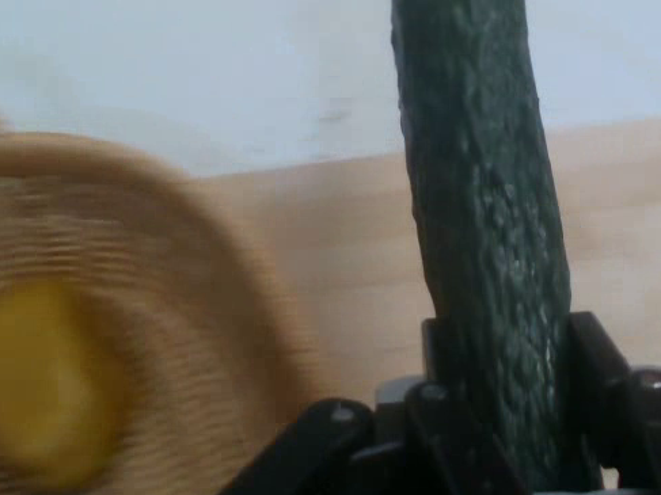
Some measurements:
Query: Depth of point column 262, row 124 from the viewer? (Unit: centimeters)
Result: Depth: 42.6 cm.
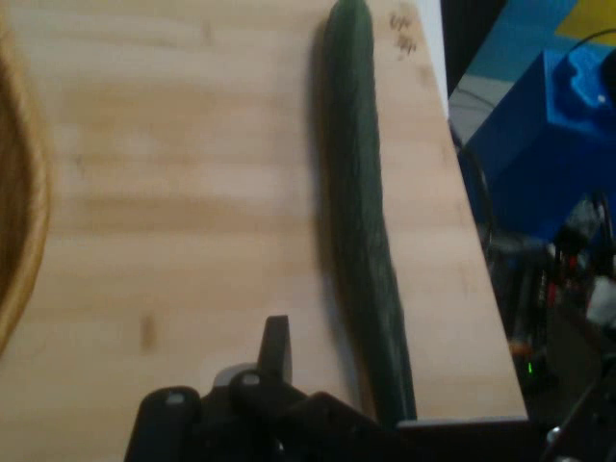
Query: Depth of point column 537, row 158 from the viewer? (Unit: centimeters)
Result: Depth: 93.3 cm.
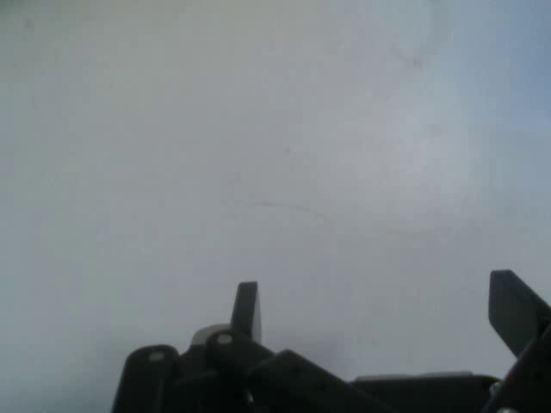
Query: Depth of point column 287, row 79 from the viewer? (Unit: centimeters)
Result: Depth: 31.2 cm.
